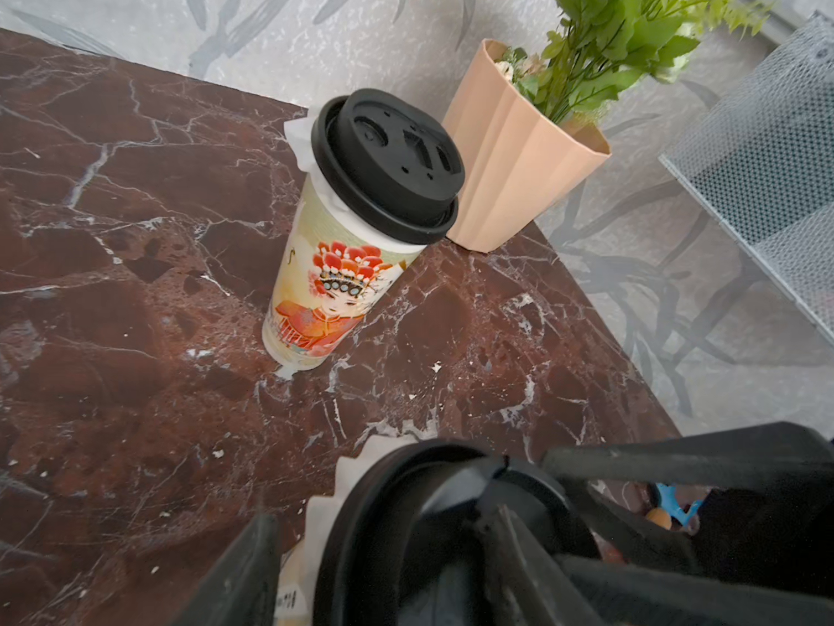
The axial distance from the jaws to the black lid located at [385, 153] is 0.132 m.
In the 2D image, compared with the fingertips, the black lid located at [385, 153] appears higher.
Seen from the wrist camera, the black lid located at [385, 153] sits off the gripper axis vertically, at 0.075 m up.
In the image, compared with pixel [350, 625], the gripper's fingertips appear higher.
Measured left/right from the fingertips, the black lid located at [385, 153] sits 0.002 m right.
